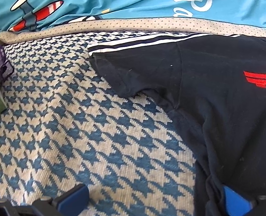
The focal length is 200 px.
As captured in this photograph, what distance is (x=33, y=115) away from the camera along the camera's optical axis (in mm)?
227

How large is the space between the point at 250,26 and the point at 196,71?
221 mm

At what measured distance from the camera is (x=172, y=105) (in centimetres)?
19.9

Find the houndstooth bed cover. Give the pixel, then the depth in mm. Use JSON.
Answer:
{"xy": [85, 143], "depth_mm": 190}

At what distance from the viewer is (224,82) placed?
8.76 inches

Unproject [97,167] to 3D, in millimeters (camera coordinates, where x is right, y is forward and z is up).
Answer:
(-32, 169, -51)

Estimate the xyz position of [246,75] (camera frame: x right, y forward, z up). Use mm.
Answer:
(147, 231, 48)

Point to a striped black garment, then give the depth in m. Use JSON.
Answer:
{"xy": [138, 43], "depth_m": 0.307}

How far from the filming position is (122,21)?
1.213ft

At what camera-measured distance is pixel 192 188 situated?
5.84 inches

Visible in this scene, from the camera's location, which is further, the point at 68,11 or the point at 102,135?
the point at 68,11

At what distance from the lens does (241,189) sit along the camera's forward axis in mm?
129

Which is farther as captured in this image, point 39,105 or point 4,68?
point 4,68

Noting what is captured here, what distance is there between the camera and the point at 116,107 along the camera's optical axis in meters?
0.221

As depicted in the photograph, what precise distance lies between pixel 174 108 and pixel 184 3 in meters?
0.272

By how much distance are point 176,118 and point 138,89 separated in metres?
0.050

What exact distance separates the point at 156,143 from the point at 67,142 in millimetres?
88

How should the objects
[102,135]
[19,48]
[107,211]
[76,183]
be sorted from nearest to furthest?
[107,211]
[76,183]
[102,135]
[19,48]

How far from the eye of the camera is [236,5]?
0.333 metres
